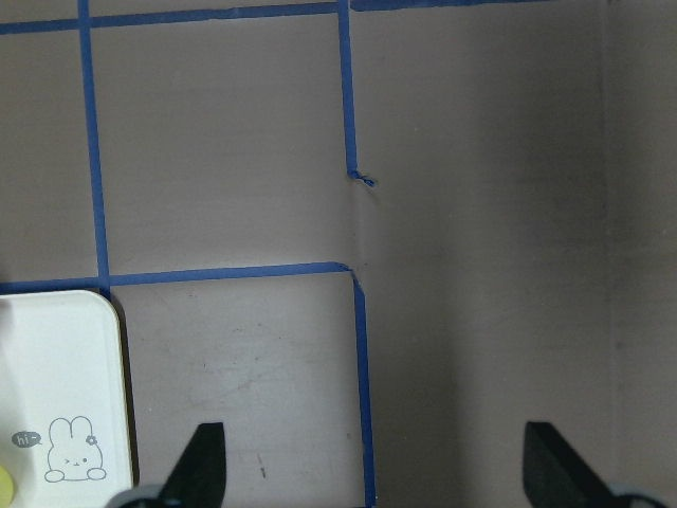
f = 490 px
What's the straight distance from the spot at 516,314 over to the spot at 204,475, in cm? Approx. 39.7 cm
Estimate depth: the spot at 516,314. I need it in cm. Approx. 46.6 cm
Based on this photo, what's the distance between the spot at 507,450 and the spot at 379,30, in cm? Approx. 41.6 cm
